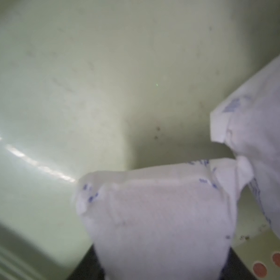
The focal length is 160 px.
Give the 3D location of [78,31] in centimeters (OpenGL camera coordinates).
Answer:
(-2.8, 4.6, -7.4)

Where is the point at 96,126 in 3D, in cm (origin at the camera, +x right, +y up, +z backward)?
(-2.4, 0.7, -9.0)

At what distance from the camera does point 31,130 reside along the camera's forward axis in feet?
0.293

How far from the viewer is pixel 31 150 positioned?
93 mm

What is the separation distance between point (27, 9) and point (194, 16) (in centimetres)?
7.4

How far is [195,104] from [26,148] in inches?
3.84

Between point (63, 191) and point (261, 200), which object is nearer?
point (261, 200)

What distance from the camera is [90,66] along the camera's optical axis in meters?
0.079

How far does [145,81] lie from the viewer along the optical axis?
0.082 m

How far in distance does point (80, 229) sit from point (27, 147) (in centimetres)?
6.5

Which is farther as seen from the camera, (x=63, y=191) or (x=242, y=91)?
(x=63, y=191)

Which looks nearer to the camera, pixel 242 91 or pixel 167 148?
pixel 242 91

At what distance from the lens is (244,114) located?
70 millimetres

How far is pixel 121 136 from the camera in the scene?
9.3 cm

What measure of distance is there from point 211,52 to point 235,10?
0.063ft

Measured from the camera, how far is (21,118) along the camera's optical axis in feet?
0.285

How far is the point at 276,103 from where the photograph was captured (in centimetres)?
6.1

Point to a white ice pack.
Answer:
[159, 213]
